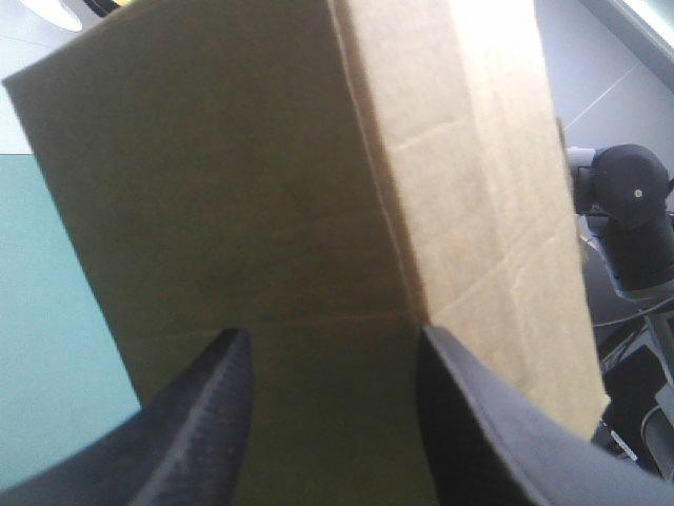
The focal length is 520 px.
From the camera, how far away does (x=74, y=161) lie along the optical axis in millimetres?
146

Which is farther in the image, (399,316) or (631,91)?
(631,91)

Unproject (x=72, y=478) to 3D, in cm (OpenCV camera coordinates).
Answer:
(-3.2, 3.1, 6.4)

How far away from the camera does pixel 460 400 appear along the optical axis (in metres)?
0.087

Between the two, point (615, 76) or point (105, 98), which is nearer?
point (105, 98)

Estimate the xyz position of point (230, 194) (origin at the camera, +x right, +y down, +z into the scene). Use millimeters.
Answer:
(-25, -8, 127)

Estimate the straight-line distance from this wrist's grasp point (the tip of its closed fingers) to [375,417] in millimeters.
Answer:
19

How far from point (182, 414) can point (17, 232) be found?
552 mm

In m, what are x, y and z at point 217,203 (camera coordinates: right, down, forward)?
(-0.029, -0.006, 0.129)

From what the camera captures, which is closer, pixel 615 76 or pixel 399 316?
pixel 399 316

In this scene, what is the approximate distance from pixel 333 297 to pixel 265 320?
22mm

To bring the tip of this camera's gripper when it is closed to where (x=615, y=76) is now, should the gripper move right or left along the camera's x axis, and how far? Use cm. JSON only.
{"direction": "right", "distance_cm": 103.0}

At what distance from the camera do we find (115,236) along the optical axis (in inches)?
5.86

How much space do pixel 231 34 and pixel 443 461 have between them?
0.097 metres

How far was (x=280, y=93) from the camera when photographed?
0.113 metres

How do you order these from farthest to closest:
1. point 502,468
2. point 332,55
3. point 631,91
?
1. point 631,91
2. point 332,55
3. point 502,468

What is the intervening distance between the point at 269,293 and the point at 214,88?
5.1 cm

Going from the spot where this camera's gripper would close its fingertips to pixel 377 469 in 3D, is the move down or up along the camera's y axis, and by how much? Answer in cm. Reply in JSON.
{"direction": "down", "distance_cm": 3.0}

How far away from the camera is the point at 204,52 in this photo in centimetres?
11.8

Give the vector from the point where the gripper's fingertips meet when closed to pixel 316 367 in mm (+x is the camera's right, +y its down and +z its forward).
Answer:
(-6, 4, 11)

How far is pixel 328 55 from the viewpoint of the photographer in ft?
0.349

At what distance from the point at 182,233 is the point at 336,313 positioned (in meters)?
0.046

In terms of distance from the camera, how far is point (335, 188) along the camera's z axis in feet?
0.376

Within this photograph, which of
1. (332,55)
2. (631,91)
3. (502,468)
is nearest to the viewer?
(502,468)

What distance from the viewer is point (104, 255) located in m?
0.153

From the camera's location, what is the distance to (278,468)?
14.8 cm
